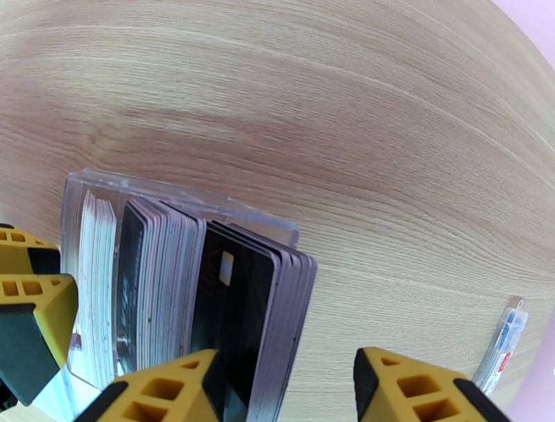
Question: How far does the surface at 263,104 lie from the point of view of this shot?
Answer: It's 0.153 m away.

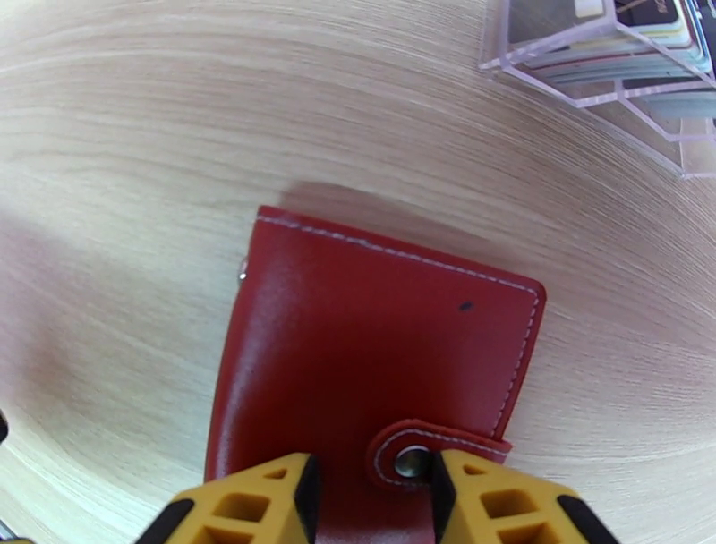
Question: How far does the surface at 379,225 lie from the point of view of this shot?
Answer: It's 0.097 m away.

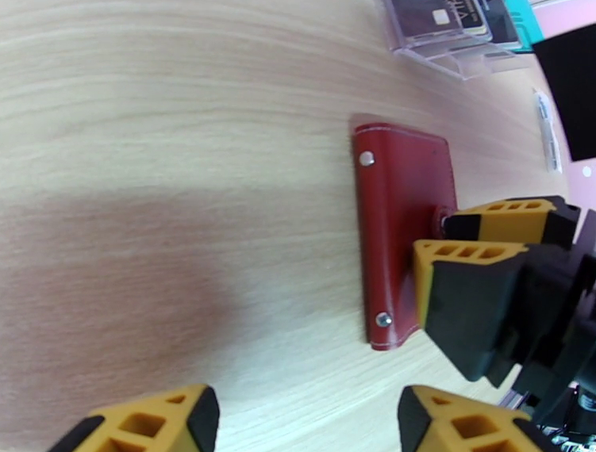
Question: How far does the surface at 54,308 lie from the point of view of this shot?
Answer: It's 0.083 m away.

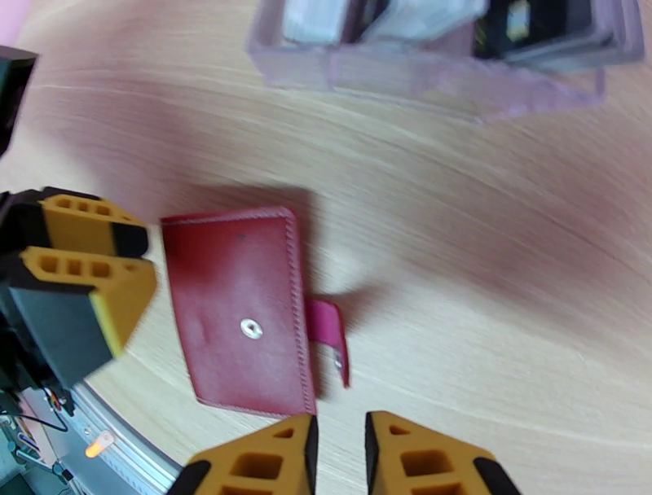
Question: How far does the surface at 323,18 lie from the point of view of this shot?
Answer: It's 0.072 m away.

